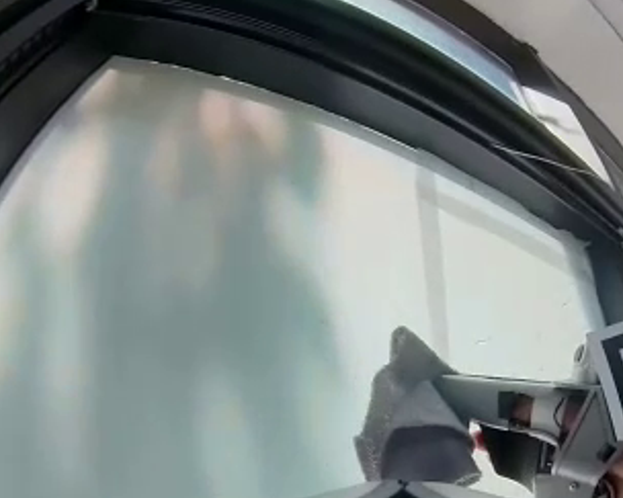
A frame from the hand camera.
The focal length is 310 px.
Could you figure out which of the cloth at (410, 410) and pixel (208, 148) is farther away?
pixel (208, 148)
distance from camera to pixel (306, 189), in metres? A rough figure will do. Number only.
0.30
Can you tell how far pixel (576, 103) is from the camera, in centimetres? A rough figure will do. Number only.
97
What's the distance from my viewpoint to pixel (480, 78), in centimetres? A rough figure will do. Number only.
33
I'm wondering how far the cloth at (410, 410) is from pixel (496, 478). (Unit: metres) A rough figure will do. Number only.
0.13
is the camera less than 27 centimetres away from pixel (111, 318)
yes
